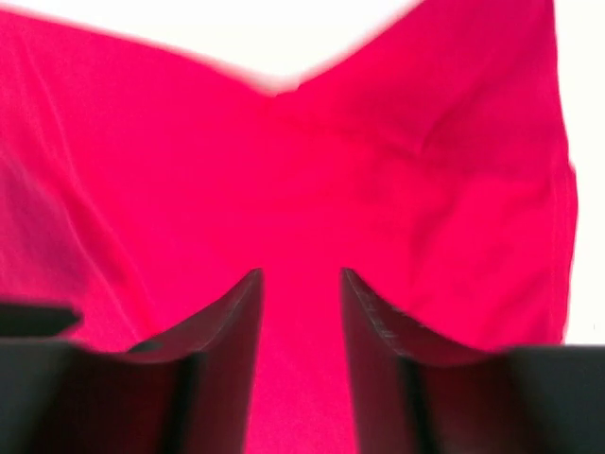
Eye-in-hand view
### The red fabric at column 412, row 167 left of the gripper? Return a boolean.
False

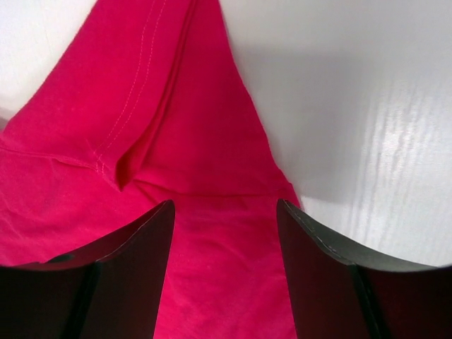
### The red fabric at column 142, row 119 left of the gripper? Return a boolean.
True

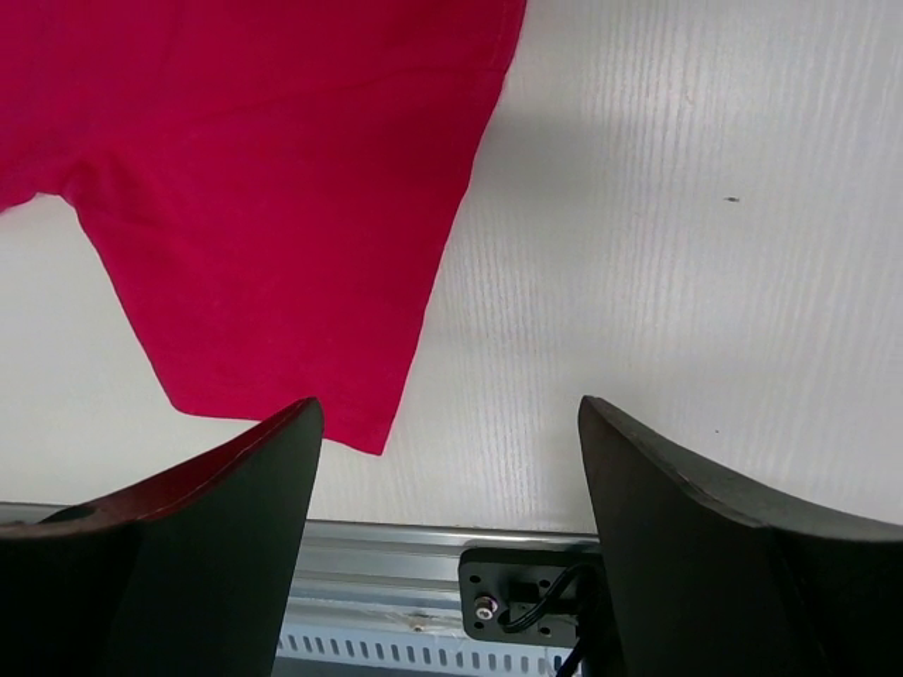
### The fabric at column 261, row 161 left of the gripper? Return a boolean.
True

